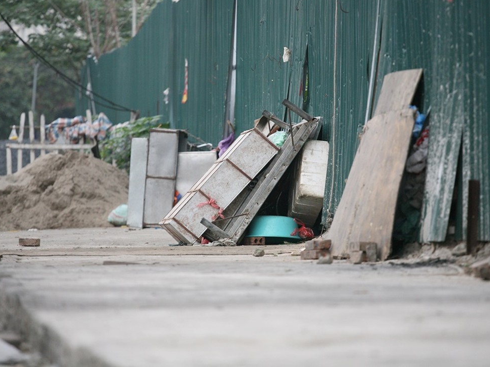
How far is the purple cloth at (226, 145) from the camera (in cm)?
2396.9
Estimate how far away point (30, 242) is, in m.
17.281
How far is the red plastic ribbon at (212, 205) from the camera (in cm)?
1776.6
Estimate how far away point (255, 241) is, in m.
17.531
